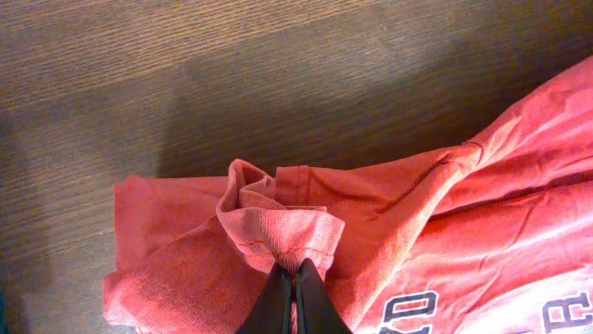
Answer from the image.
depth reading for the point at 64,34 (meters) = 0.20
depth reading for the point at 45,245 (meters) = 0.22
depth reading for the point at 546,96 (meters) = 0.22
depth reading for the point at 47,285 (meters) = 0.23
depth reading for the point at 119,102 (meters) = 0.21
